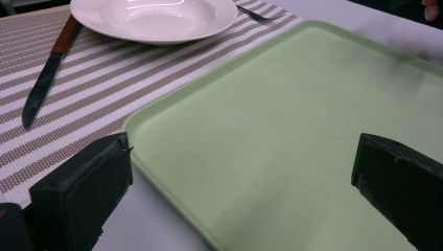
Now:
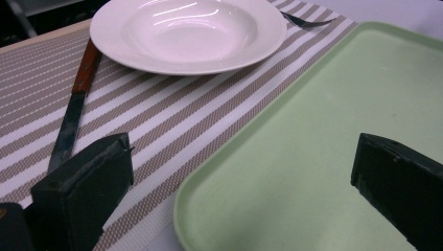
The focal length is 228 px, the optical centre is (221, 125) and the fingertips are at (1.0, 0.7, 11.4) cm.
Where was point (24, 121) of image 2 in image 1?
[7, 72]
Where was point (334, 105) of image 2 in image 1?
[270, 76]
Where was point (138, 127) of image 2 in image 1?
[105, 81]
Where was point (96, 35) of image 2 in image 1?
[75, 4]
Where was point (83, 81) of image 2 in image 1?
[61, 45]
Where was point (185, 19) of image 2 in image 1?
[156, 7]
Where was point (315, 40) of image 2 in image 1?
[266, 31]
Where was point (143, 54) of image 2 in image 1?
[115, 27]
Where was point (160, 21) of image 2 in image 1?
[133, 6]
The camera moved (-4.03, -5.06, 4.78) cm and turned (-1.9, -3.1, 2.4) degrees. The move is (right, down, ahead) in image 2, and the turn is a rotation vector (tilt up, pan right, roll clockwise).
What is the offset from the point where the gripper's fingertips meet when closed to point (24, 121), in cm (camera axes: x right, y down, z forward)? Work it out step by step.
In image 1: (7, 72)
Lens distortion: small
Corrected for the turn = (7, 72) rotated by (1.9, 3.1, -2.4) degrees = (26, 75)
Shift in y = 75 - 121 = -46 px
Pixels from centre = 75 - 125 = -50 px
Depth = (focal length * move down - pixels from centre * move ahead) / shift = (228 * (-5.06) - (-50) * 4.78) / (-46) = (-1153.68 - (-239)) / (-46) = -914.68 / (-46) = 19.9 cm
Right of the camera ≈ -17.5 cm
Down from the camera ≈ -0.3 cm
Offset = (right, down, depth) - fingertips = (-17.5, -0.3, 19.9) - (1.0, 0.7, 11.4) = (-18.5, -1.0, 8.5) cm
Between the fingers? no
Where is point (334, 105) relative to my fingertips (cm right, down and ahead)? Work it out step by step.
In image 1: (270, 76)
Lens distortion: small
Corrected for the turn = (270, 76) rotated by (1.9, 3.1, -2.4) degrees = (281, 65)
Shift in x = 281 - 334 = -53 px
Pixels from centre = 281 - 221 = 60 px
Depth = (focal length * move right - pixels from centre * move ahead) / shift = (228 * (-4.03) - 60 * 4.78) / (-53) = (-918.84 - 286.8) / (-53) = -1205.64 / (-53) = 22.7 cm
Right of the camera = (x - centre x) * depth / focal length = (334 - 221) * 22.7 / 228 = 11.3 cm
Down from the camera = (y - centre y) * depth / focal length = (105 - 125) * 22.7 / 228 = -2.0 cm
Offset = (right, down, depth) - fingertips = (11.3, -2.0, 22.7) - (1.0, 0.7, 11.4) = (10.3, -2.7, 11.3) cm
Between the fingers? no
